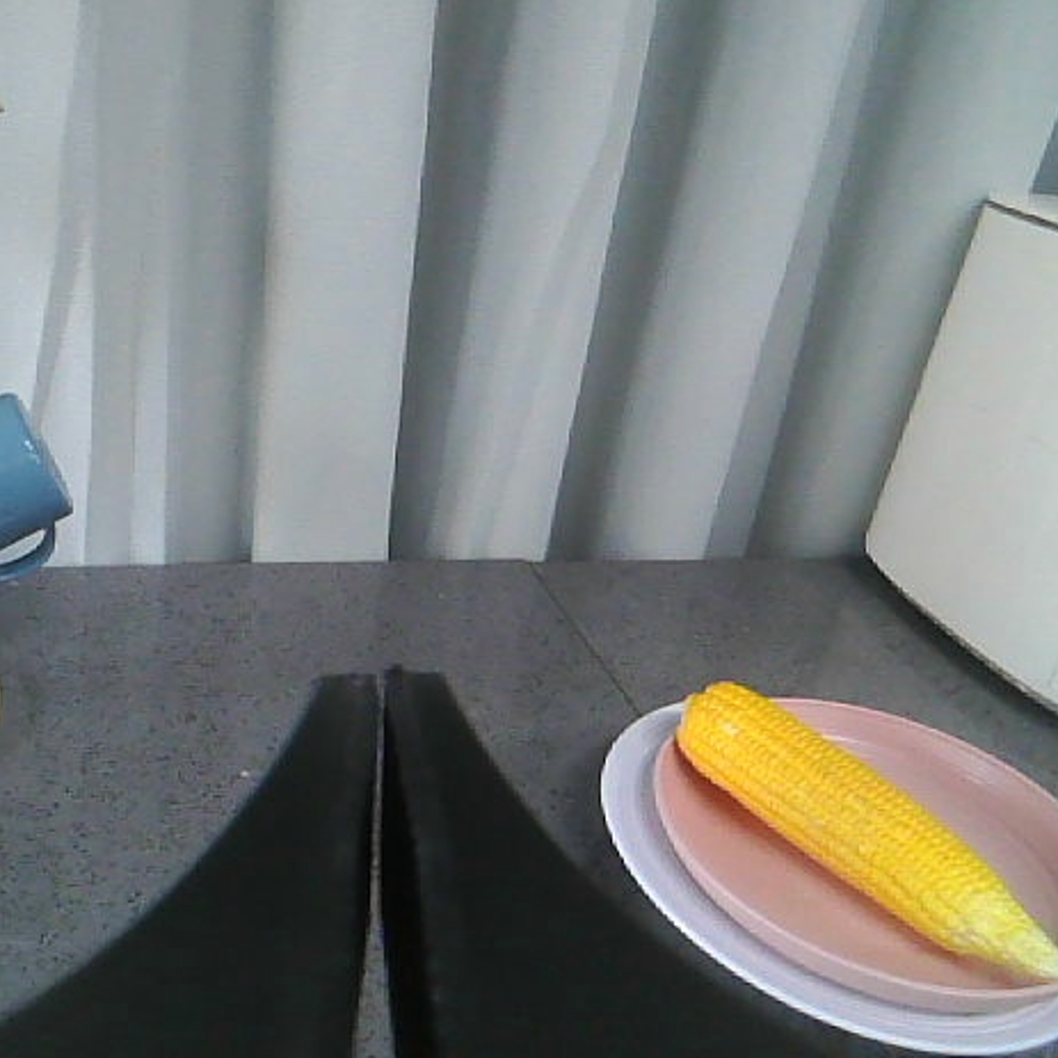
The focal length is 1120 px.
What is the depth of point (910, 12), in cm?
72.8
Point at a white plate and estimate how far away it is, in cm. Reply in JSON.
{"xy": [675, 903], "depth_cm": 46.9}
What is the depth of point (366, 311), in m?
0.686
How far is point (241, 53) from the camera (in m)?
0.629
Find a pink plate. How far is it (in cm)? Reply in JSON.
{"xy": [757, 876], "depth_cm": 51.2}
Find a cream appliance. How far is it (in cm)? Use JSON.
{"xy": [990, 531], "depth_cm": 75.2}
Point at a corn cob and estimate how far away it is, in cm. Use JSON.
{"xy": [798, 782], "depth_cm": 51.7}
